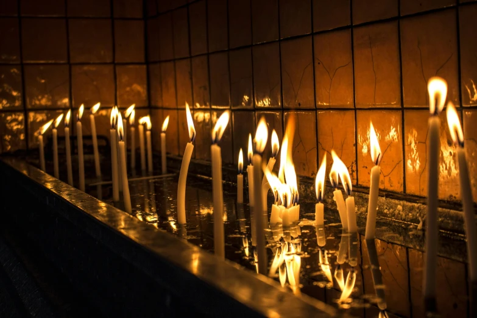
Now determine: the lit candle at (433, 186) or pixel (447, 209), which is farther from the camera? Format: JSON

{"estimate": "pixel (447, 209)"}

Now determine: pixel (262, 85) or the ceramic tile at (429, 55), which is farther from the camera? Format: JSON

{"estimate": "pixel (262, 85)"}

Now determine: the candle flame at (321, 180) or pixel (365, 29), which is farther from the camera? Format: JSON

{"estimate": "pixel (365, 29)"}

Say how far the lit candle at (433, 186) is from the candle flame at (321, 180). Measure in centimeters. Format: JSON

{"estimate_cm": 30.0}

